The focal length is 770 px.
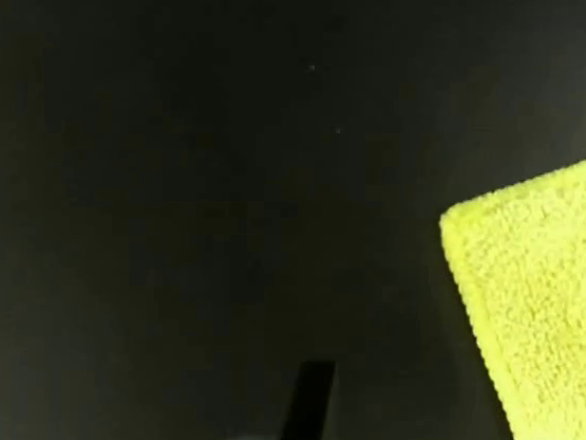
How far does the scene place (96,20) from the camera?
0.673 ft

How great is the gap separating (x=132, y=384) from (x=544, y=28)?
0.147 meters

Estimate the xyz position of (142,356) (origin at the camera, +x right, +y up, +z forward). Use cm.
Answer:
(-3.8, -3.5, 20.5)

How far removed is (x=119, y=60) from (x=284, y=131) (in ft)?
0.144

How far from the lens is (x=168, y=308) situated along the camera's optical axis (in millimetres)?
205

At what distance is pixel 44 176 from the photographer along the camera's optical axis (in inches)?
8.03

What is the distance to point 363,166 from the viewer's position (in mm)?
210

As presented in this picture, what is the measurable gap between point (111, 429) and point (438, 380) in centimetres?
8.7

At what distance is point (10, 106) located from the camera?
0.668 ft

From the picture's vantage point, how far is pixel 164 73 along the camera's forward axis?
0.206m

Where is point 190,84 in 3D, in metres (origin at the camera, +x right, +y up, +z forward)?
(-0.025, 0.034, 0.207)

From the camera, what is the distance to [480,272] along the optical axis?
0.210 metres

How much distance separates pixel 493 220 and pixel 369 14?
0.065 metres

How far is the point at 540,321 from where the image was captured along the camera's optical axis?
0.211 m

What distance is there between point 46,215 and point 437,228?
0.100 meters

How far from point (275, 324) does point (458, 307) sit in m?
0.051

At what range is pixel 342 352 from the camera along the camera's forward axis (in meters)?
0.208

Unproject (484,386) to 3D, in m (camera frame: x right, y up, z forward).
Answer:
(0.054, -0.047, 0.211)
